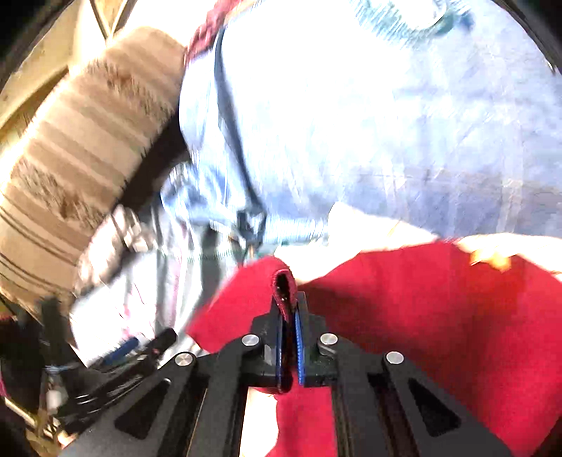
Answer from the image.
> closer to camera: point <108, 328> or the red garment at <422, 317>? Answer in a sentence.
The red garment at <422, 317> is closer to the camera.
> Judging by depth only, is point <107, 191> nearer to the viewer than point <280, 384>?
nope
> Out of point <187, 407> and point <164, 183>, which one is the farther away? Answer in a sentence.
Point <164, 183> is more distant.
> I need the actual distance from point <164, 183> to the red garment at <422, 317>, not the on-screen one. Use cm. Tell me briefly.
roughly 54.2 centimeters
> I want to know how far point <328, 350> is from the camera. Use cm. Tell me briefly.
Maybe 7.4 centimeters.
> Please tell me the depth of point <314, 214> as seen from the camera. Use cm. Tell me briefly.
About 34.2 centimeters from the camera.
